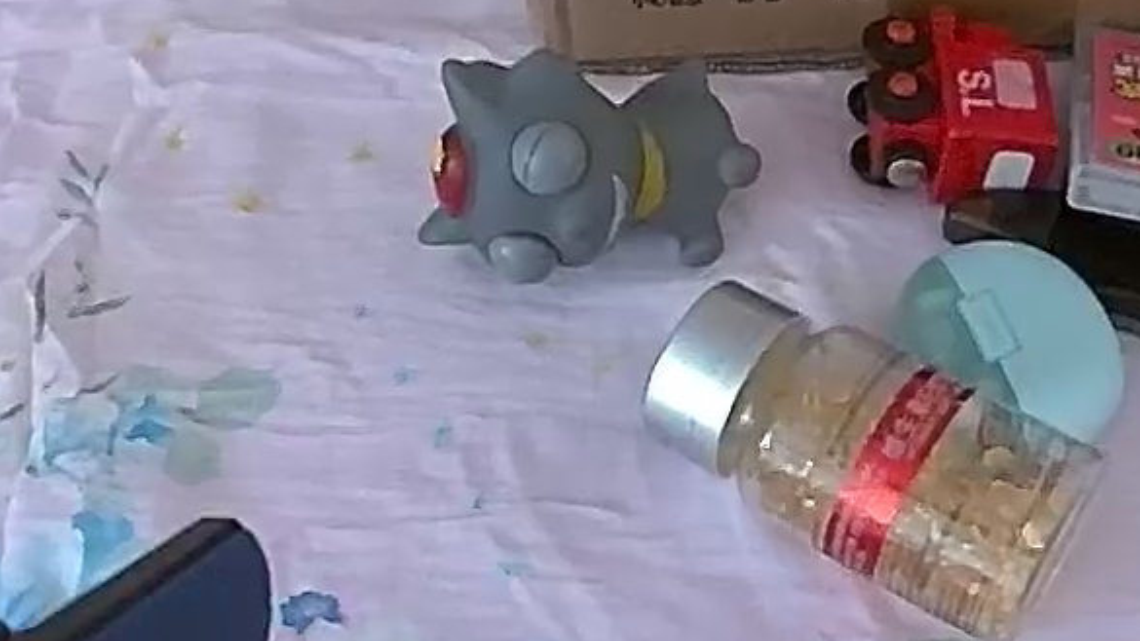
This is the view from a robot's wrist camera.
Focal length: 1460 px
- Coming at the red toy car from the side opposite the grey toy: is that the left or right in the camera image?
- right
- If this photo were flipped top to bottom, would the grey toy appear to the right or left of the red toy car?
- left
